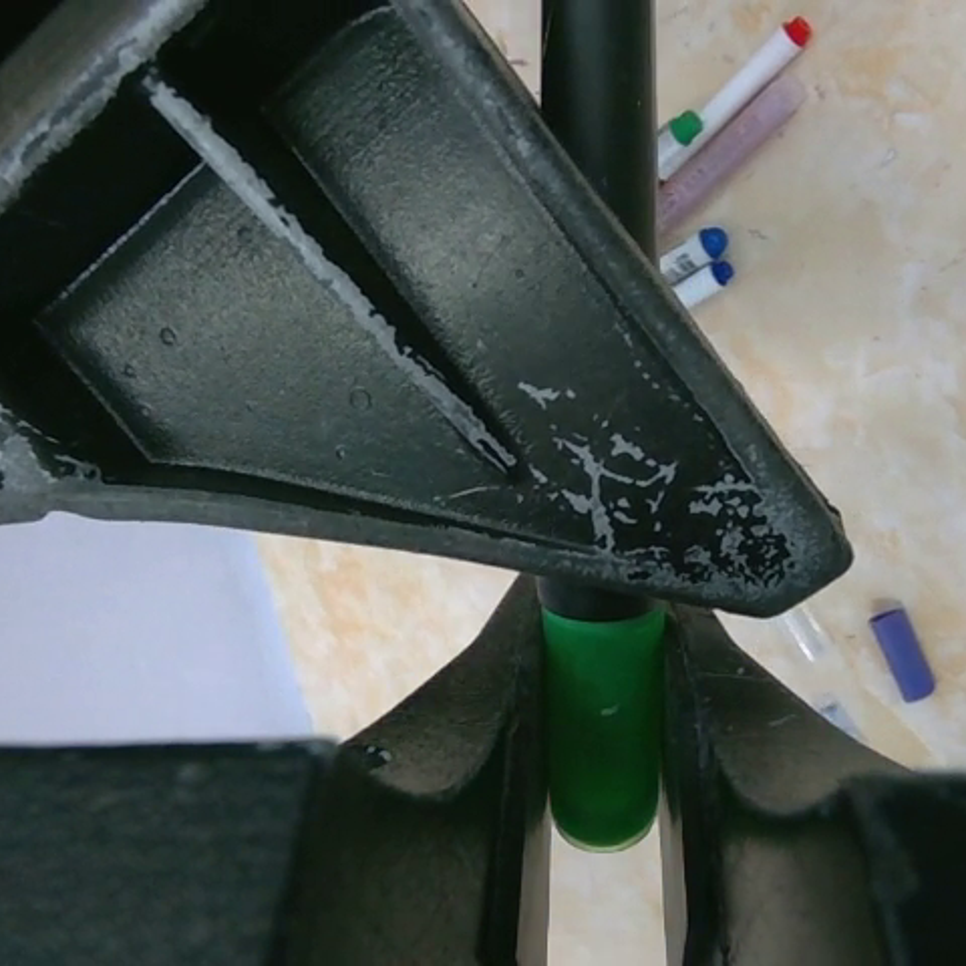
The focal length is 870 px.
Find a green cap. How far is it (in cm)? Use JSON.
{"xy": [604, 743], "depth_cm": 10.8}
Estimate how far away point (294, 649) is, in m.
0.625
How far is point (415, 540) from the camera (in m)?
0.094
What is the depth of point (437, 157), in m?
0.083
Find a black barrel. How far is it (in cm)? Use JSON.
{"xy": [600, 81], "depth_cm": 8.9}
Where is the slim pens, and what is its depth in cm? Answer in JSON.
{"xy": [729, 89], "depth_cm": 29.9}
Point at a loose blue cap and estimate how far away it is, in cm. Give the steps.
Position in the image: (898, 655)
Edge pixels: (884, 612), (923, 696)
Apparent span = sqrt((923 - 884)^2 + (696 - 612)^2) = 93 px
Physical span ≈ 3.1 cm
Depth = focal length * physical span / apparent span = 870 * 3.1 / 93 = 29.0 cm
